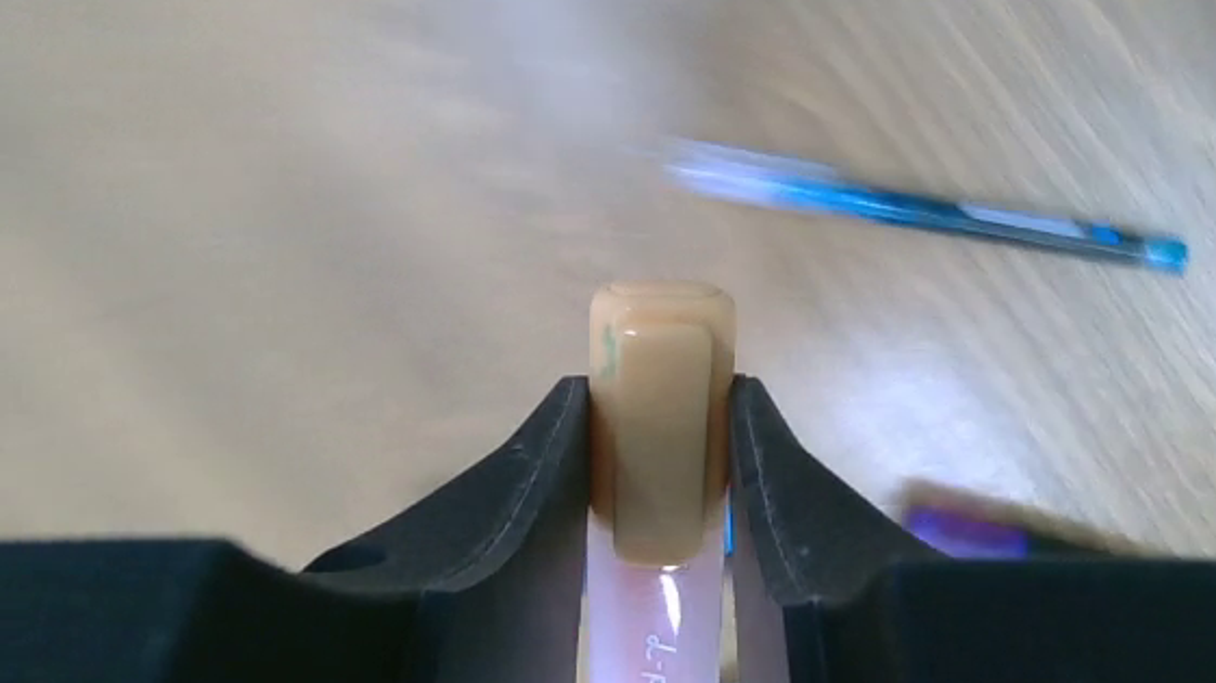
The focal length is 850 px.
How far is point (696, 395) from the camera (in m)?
0.132
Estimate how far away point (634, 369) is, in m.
0.131
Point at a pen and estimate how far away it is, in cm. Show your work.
Location: (725, 172)
Opposite edges: (669, 162), (1186, 261)
Apparent size = sqrt((1186 - 669)**2 + (261 - 162)**2) = 526 px
Physical size ~ 15.0 cm
Depth = focal length * physical size / apparent size = 850 * 15.0 / 526 = 24.2 cm
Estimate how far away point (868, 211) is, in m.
0.247
